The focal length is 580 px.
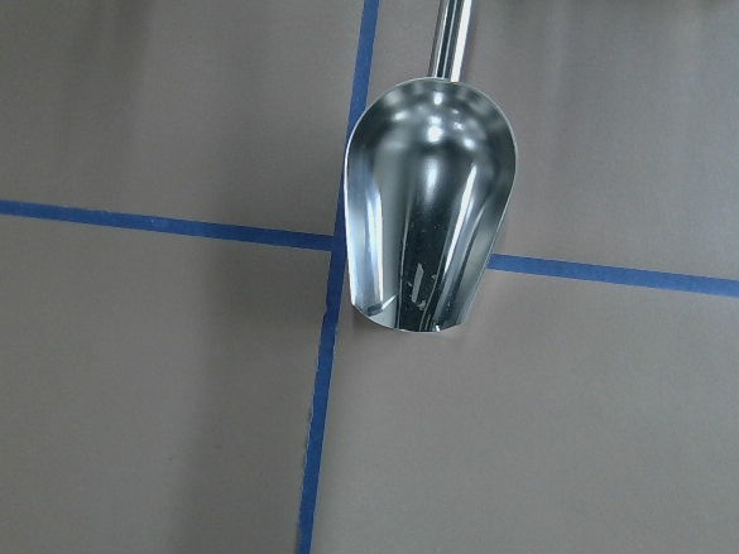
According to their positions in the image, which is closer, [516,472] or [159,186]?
[516,472]

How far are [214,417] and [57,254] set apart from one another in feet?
0.502

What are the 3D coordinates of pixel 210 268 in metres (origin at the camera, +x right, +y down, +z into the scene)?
(-0.104, -0.006, 0.382)

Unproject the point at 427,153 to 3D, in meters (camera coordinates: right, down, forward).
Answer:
(0.034, -0.072, 0.341)

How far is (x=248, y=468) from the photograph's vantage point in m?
0.373

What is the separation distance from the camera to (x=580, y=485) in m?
0.355

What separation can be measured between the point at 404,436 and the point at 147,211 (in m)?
0.224

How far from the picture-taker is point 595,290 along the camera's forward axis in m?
0.360

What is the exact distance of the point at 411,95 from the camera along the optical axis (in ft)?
1.093

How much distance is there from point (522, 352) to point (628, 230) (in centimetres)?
9.9

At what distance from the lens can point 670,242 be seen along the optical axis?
357mm

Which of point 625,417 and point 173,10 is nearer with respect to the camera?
point 625,417

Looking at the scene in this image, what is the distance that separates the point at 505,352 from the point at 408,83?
0.171m

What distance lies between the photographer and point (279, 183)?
0.381m

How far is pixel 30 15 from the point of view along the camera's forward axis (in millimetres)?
402

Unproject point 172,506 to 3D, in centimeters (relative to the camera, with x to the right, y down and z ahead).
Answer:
(-12.8, 14.9, 37.6)

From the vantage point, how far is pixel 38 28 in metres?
0.401

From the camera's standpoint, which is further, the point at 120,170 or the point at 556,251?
the point at 120,170

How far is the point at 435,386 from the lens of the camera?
0.366 m

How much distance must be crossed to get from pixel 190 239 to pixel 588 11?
29.2cm

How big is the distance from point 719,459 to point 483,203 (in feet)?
0.687
